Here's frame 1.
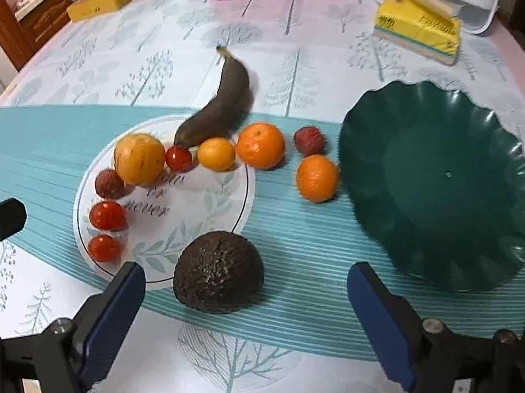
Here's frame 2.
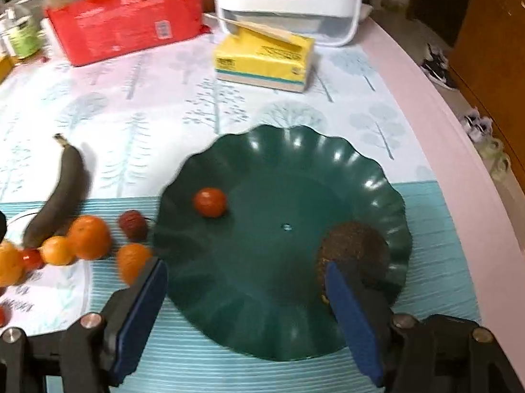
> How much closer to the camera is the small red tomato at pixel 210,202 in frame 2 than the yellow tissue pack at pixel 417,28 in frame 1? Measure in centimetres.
5.5 cm
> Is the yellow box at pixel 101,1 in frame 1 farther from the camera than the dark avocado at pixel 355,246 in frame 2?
yes
